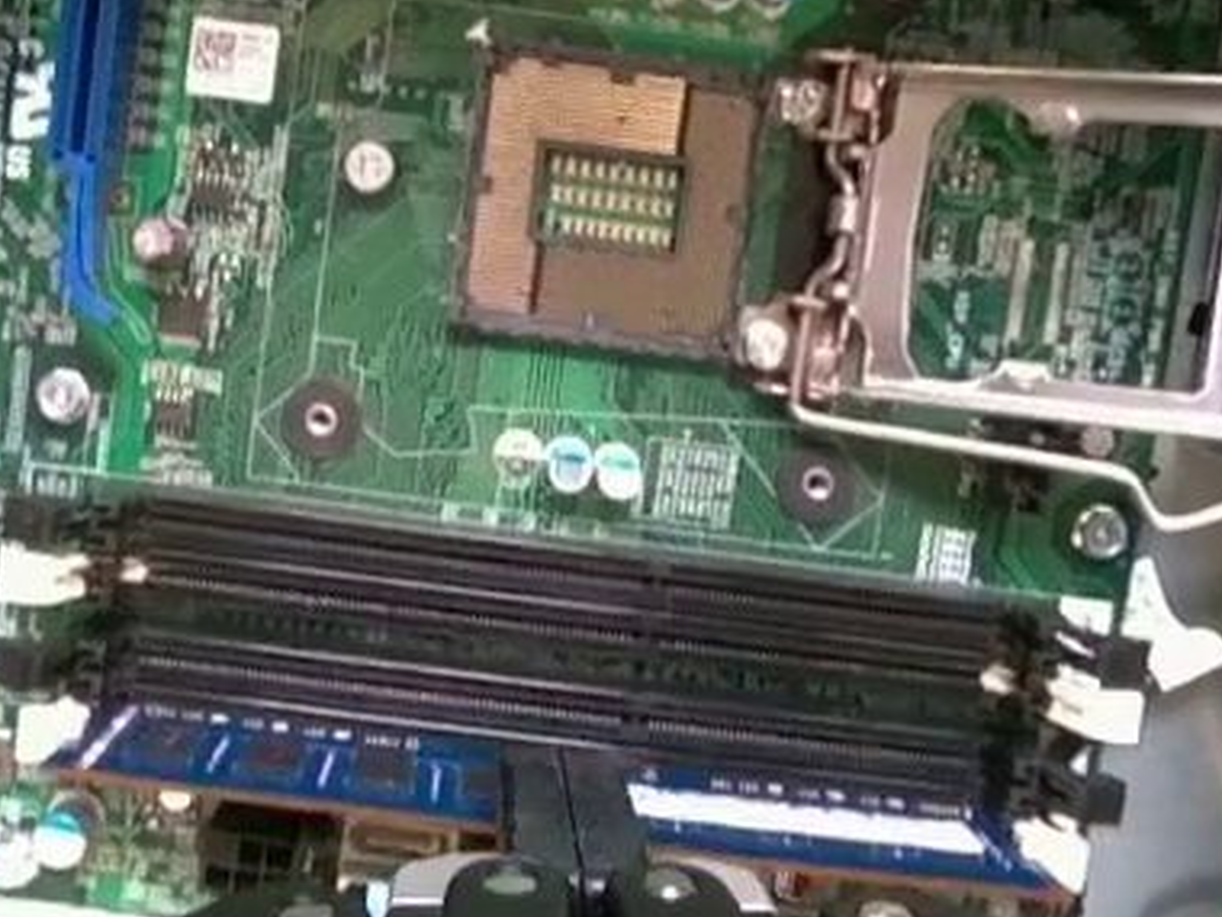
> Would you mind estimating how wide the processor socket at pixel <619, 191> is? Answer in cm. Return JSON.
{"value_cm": 4.0}
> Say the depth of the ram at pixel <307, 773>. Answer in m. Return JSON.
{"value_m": 0.174}
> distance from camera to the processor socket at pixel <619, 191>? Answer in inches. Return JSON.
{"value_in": 7.4}
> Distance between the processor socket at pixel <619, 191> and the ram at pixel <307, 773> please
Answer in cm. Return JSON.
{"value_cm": 9.4}
